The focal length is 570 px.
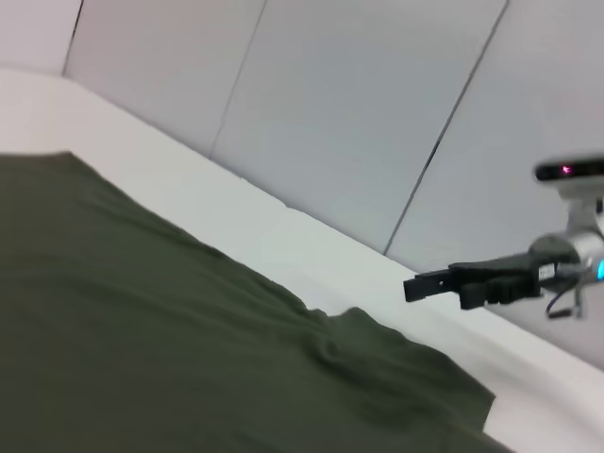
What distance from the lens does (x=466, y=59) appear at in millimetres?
899

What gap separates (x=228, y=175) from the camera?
3.494ft

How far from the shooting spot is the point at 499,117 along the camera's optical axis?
2.907 ft

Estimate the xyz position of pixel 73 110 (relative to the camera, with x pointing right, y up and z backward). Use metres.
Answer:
(-0.395, 0.213, -1.029)

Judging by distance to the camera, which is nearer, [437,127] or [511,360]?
[511,360]

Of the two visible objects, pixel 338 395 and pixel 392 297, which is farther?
pixel 392 297

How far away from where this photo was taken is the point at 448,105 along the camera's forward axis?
3.007 ft

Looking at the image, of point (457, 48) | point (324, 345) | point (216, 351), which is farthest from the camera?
point (457, 48)

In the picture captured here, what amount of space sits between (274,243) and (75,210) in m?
0.278

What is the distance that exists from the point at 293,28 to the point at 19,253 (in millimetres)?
667

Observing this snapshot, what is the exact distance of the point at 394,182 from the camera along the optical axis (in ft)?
3.164

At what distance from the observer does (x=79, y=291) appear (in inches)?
19.78

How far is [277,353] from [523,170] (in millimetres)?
542

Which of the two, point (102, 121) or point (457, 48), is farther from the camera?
point (102, 121)

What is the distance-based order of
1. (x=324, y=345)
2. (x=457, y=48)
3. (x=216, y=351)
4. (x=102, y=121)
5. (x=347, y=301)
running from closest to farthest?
(x=216, y=351) < (x=324, y=345) < (x=347, y=301) < (x=457, y=48) < (x=102, y=121)

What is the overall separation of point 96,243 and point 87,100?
2.067ft

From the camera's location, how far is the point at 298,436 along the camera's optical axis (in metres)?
0.435

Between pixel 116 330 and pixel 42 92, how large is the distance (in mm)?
748

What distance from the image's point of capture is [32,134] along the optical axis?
0.829m

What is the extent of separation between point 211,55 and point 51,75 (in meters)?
0.359

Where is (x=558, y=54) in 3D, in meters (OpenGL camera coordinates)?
(0.382, 0.257, -0.845)

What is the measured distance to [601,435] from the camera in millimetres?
644

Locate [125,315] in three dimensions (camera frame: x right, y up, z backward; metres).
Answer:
(-0.146, -0.073, -0.493)
